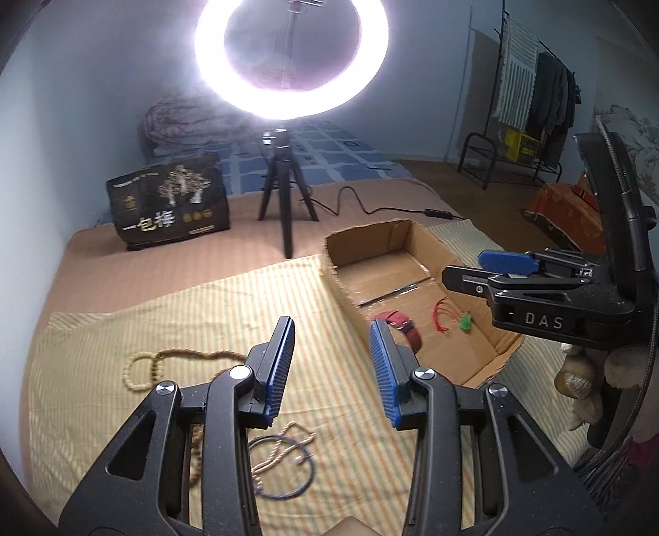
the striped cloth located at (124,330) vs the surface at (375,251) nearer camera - the striped cloth located at (124,330)
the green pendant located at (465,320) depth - 0.31 meters
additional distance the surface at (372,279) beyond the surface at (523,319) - 0.27 meters
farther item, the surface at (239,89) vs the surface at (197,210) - the surface at (197,210)
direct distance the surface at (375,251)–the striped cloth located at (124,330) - 0.41 meters
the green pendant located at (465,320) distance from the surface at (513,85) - 2.03 meters
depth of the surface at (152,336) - 0.27 meters
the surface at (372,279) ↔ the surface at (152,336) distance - 0.32 meters
